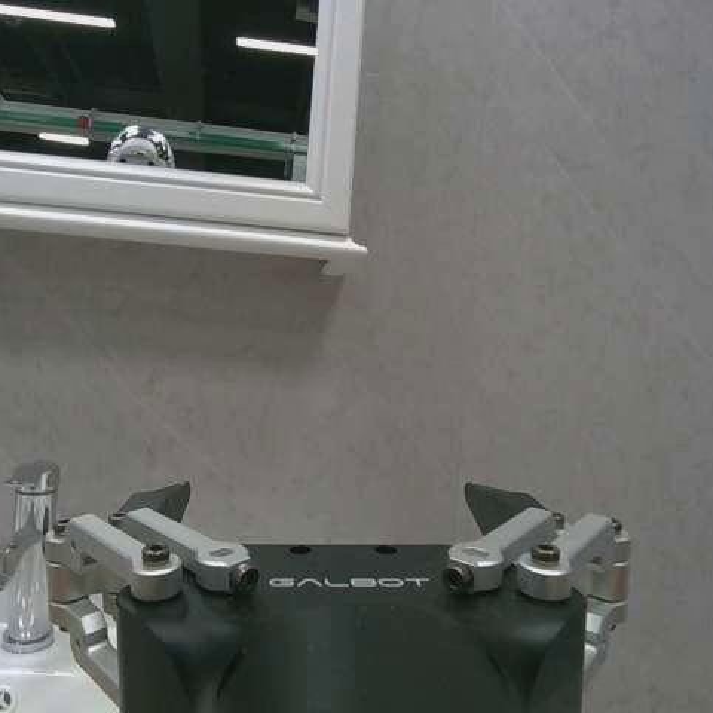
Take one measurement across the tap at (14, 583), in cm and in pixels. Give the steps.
Actual size ~ 18.7 cm
Endpoints: (12, 651), (19, 467)
Size in the image = sqrt((19 - 12)**2 + (651 - 467)**2) = 184 px
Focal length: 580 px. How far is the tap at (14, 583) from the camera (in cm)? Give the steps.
Depth = focal length * actual size / size in the image = 580 * 18.7 / 184 = 58.9 cm
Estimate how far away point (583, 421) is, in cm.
71.9
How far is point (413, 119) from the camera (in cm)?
70.3
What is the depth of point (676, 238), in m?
0.734
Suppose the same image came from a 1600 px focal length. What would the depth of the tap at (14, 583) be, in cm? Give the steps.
Depth = focal length * actual size / size in the image = 1600 * 18.7 / 184 = 162.6 cm
